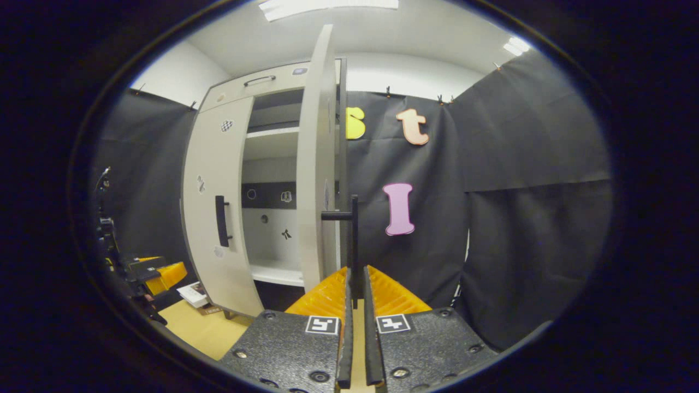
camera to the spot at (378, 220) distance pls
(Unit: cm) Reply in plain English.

The estimated depth of the spot at (378, 220) from the camera is 90.1 cm.

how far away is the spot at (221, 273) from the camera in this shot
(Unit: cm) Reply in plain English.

The spot at (221, 273) is at a depth of 40.3 cm.

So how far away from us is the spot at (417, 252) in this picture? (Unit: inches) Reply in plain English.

The spot at (417, 252) has a depth from the camera of 35.7 in.

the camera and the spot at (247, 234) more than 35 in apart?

no

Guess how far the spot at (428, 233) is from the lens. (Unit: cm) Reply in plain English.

The spot at (428, 233) sits 90.4 cm from the camera.

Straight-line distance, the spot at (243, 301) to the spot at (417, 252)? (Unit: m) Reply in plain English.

Measured point to point, the spot at (243, 301) and the spot at (417, 252) are 0.896 m apart.

